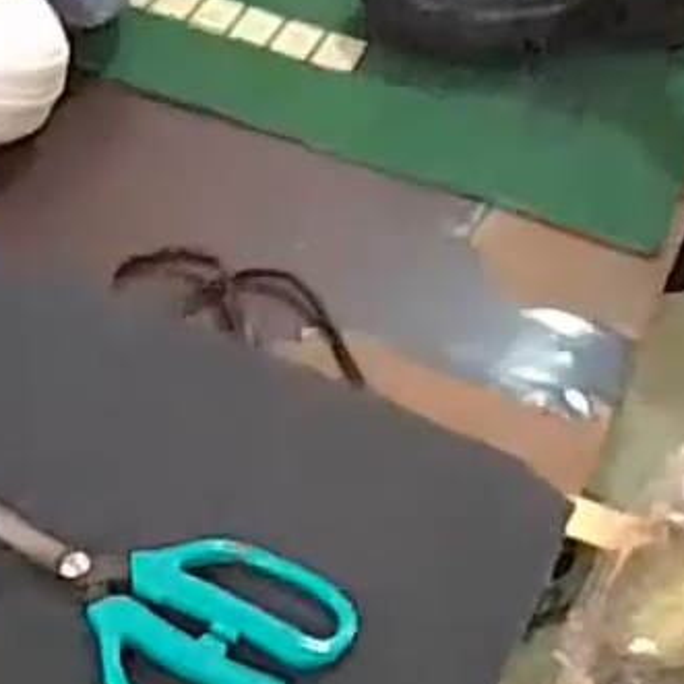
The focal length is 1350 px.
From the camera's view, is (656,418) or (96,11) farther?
(96,11)

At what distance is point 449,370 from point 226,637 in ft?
1.15

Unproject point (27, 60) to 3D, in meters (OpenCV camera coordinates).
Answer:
(-0.187, -0.166, 0.811)

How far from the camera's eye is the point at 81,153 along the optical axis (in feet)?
2.71

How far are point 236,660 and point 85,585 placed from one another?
2.51 inches

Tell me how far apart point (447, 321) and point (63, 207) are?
235 mm

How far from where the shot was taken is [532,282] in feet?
2.69

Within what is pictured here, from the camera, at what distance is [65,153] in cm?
82.2

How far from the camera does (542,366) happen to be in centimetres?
79.5

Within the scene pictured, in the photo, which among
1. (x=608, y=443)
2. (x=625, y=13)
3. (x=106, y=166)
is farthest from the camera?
(x=625, y=13)

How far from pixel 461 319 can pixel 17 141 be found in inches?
11.42

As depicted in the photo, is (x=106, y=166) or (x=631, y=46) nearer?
(x=106, y=166)

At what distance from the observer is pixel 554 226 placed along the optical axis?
83.2 cm

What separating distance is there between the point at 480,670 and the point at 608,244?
1.277 feet

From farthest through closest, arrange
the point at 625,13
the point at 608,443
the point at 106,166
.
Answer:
1. the point at 625,13
2. the point at 106,166
3. the point at 608,443

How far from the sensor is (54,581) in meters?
0.48

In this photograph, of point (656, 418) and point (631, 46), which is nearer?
point (656, 418)

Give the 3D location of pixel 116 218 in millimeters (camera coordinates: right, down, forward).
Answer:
(-131, -71, 785)

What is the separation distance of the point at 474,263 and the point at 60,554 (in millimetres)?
399

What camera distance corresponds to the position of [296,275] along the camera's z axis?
2.563ft

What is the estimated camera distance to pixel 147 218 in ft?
2.58

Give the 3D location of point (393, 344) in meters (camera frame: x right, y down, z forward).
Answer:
(0.030, 0.002, 0.795)

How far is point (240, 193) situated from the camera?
809 millimetres
